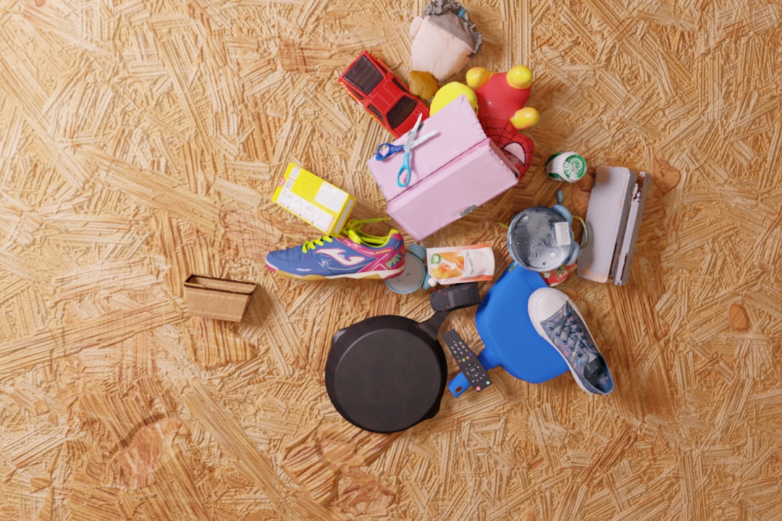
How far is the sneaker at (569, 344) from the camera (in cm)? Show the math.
Edges: (537, 289), (607, 394)
Real size parallel to the image plane ~ 22.9 cm
Size in the image = sqrt((607 - 537)**2 + (394 - 289)**2) = 126 px
Focal length ~ 660 px
Depth = focal length * real size / size in the image = 660 * 22.9 / 126 = 120.0 cm
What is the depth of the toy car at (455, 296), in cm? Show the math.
Edges: (430, 302), (479, 291)
Real size parallel to the image plane ~ 9.0 cm
Size in the image = sqrt((479 - 430)**2 + (302 - 291)**2) = 50 px
Depth = focal length * real size / size in the image = 660 * 9.0 / 50 = 118.8 cm
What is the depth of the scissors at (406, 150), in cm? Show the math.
Edges: (374, 157), (421, 117)
Real size parallel to the image plane ~ 10.3 cm
Size in the image = sqrt((421 - 374)**2 + (157 - 117)**2) = 62 px
Depth = focal length * real size / size in the image = 660 * 10.3 / 62 = 109.6 cm
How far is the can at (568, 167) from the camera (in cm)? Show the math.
Edges: (545, 167), (587, 167)
Real size parallel to the image plane ~ 7.5 cm
Size in the image = 587 - 545 = 42 px
Depth = focal length * real size / size in the image = 660 * 7.5 / 42 = 117.9 cm
